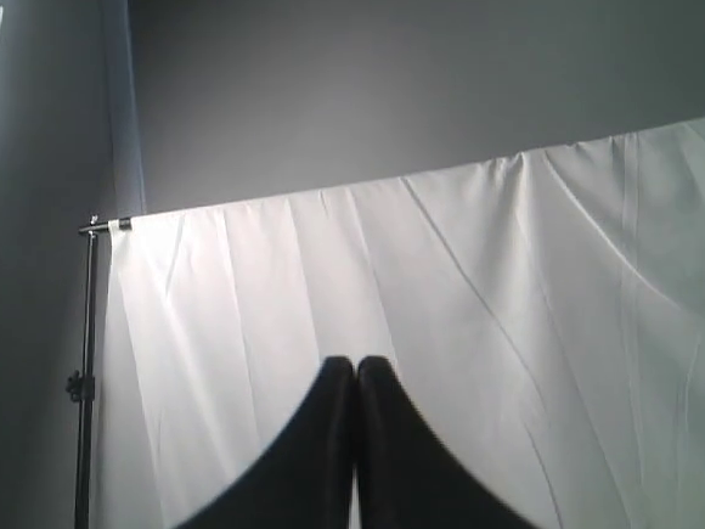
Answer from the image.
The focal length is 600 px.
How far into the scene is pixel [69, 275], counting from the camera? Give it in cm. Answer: 113.3 cm
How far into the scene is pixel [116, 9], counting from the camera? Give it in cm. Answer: 151.0 cm
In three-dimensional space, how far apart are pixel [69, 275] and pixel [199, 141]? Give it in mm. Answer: 414 mm
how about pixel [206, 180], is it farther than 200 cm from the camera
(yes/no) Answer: no
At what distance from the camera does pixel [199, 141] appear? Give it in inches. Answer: 53.3 in
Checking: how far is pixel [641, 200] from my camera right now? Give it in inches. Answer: 39.5 in
